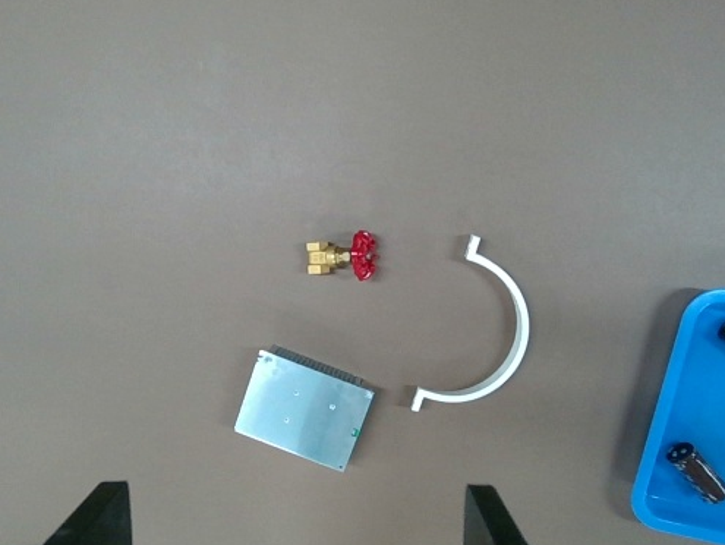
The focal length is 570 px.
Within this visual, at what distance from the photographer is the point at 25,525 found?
26.51 inches

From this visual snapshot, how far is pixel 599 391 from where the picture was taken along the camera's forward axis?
62.1 centimetres

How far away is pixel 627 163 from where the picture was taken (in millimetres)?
600

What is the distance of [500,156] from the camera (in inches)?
23.89

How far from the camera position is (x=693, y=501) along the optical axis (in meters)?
0.618

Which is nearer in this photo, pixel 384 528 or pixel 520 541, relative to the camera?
pixel 520 541

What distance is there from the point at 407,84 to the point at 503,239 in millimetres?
191

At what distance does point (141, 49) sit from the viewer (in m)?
0.618

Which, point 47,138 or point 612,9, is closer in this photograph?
point 612,9

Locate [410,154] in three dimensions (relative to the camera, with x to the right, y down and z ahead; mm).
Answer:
(50, -124, 612)

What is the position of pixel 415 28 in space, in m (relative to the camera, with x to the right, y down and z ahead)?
(0.054, -0.251, 0.601)

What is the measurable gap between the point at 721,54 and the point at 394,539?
617 millimetres

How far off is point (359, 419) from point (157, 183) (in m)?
0.344

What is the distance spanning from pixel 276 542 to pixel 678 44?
2.274ft

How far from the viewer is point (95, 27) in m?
0.618

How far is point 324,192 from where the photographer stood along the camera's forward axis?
62.0 cm

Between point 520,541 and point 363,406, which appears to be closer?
point 520,541

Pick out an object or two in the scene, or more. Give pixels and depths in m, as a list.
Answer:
- tray (678, 427): 0.616 m
